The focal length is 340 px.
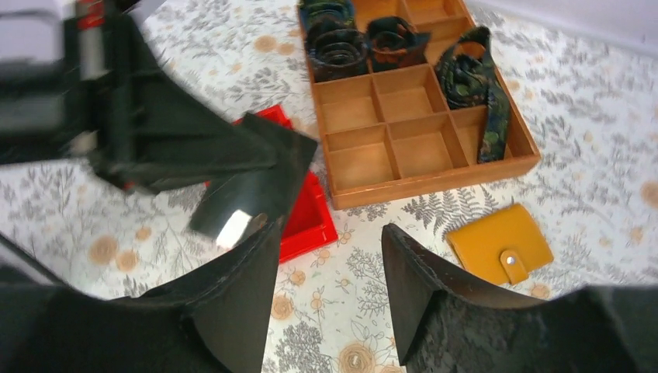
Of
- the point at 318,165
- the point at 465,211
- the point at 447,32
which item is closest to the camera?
the point at 465,211

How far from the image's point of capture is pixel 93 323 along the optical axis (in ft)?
0.128

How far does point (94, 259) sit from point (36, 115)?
33.5 centimetres

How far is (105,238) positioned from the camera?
17.65 inches

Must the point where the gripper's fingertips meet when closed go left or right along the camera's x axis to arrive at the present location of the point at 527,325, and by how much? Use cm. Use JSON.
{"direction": "right", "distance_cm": 2.6}

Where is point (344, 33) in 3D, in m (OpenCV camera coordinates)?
(0.018, -0.228, 0.486)

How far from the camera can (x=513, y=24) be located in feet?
1.830

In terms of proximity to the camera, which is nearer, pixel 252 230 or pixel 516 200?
pixel 252 230

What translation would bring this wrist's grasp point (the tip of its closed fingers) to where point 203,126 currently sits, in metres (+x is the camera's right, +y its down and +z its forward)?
(-0.077, -0.057, 0.054)

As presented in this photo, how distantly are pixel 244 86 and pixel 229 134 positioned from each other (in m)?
0.366

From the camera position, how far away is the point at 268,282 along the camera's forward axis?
12.1 centimetres

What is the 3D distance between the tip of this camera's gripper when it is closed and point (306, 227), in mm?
288

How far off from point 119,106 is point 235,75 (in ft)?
1.310

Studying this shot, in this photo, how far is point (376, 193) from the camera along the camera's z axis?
414mm

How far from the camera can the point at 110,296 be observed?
41.6 cm

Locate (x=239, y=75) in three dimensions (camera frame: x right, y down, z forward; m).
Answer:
(-0.152, -0.188, 0.549)

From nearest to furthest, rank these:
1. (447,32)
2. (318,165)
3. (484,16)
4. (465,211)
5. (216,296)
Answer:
1. (216,296)
2. (465,211)
3. (318,165)
4. (447,32)
5. (484,16)

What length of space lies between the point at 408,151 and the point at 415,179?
0.257 ft

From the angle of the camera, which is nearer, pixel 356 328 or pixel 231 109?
pixel 356 328

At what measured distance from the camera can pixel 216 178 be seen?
0.208m

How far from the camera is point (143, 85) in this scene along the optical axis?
0.644 feet

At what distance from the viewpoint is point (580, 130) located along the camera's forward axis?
0.469m

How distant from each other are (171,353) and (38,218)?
0.564 m

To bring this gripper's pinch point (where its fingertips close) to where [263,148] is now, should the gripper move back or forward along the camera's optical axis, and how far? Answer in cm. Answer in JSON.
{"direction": "forward", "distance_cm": 6.1}

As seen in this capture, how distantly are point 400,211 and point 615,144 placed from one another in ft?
1.033

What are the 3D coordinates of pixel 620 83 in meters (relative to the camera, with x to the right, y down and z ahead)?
(0.432, -0.160, 0.497)

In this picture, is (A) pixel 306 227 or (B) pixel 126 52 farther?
(A) pixel 306 227
